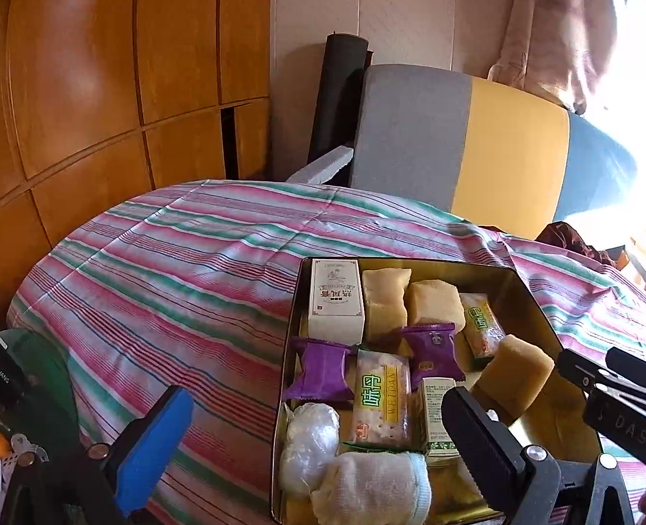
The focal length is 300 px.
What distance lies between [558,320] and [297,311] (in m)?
0.37

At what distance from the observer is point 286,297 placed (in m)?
0.36

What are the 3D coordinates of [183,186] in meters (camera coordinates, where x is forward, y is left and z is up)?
(0.689, 0.351, 0.203)

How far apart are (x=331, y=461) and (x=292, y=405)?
7.5 cm

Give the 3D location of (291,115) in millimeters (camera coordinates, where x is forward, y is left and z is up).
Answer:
(1315, 147, 714)

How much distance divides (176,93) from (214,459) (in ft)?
3.27

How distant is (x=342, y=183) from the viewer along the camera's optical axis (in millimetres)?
1102

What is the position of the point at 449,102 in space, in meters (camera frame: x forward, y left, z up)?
(0.852, -0.426, 0.559)

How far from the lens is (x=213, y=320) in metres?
0.33

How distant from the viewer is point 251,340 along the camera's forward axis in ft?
1.00

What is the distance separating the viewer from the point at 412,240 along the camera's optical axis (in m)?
0.48

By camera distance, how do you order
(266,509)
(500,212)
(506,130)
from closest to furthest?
(266,509)
(506,130)
(500,212)

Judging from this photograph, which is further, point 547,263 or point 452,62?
point 452,62

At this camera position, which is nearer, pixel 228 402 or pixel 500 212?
pixel 228 402

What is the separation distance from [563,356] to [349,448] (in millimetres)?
170

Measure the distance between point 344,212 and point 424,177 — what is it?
0.57 m

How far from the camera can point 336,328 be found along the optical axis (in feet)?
0.89

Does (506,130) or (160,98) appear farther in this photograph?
(506,130)

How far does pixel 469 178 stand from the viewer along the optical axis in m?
0.91

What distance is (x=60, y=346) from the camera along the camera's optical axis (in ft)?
0.86

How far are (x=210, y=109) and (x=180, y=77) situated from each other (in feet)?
0.66

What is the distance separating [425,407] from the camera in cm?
20.4

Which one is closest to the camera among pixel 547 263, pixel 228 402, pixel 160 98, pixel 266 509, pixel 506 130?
pixel 266 509
